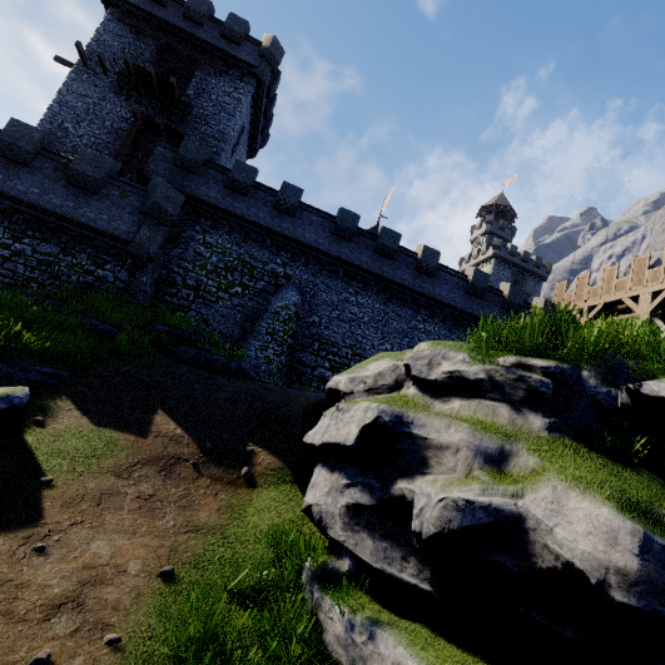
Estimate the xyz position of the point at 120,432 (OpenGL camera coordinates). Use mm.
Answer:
(-5498, -2601, -10846)

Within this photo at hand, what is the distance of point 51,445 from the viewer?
952 centimetres

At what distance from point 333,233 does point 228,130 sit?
10375mm

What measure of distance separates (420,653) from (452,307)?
23.0m

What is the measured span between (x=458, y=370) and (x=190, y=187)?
21237mm

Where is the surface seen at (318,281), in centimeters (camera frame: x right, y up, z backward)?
(-80, 325, -2510)

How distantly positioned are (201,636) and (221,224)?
21.4 meters

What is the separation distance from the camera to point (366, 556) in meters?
6.96

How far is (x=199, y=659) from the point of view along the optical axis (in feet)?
20.3

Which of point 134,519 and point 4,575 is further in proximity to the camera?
point 134,519

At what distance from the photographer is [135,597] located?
22.0ft

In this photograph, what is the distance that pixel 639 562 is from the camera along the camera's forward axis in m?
4.42

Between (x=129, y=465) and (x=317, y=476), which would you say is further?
(x=129, y=465)

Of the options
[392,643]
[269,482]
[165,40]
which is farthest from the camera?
[165,40]

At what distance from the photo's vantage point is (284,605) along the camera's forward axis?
7273 mm

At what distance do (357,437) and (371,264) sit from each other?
63.9ft

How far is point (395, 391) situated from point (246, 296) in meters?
16.9

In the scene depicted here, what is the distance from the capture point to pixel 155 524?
8.48 m

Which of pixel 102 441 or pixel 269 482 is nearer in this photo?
pixel 102 441

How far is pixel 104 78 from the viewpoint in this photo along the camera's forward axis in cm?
2524

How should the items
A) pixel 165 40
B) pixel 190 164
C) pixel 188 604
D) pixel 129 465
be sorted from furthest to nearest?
1. pixel 165 40
2. pixel 190 164
3. pixel 129 465
4. pixel 188 604

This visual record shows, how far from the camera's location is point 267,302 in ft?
79.1

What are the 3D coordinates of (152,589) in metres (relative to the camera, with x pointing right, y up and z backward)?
(-2.98, -4.27, -6.98)
